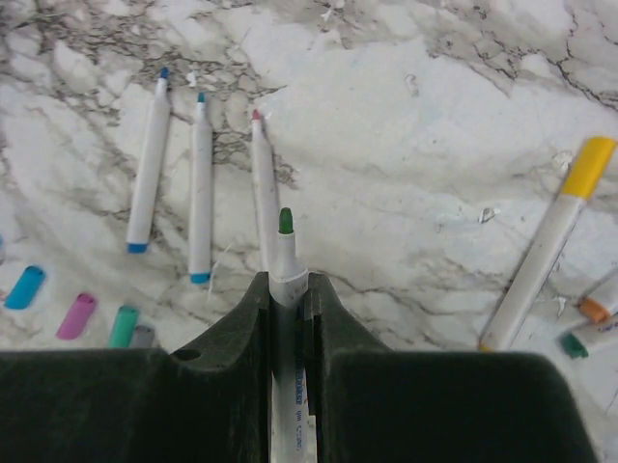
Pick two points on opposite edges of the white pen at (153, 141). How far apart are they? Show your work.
Actual size ≈ 11.2 cm
Edges: (134, 253), (166, 68)
Size in the image = sqrt((166 - 134)^2 + (253 - 68)^2) = 188 px
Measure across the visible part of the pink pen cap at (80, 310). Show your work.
Actual size ≈ 3.2 cm
Edges: (65, 338), (89, 294)
Size in the image = sqrt((89 - 65)^2 + (338 - 294)^2) = 50 px
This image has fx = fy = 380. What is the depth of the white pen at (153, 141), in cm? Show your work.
Depth = focal length * actual size / size in the image = 380 * 11.2 / 188 = 22.6 cm
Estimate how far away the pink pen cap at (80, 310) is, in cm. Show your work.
Depth = focal length * actual size / size in the image = 380 * 3.2 / 50 = 24.3 cm
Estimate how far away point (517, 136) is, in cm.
19.3
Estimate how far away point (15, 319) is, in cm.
26.3
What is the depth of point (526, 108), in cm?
19.1
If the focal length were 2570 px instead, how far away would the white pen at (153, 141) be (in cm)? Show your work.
Depth = focal length * actual size / size in the image = 2570 * 11.2 / 188 = 153.1 cm
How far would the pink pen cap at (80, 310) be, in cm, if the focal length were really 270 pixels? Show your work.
Depth = focal length * actual size / size in the image = 270 * 3.2 / 50 = 17.3 cm
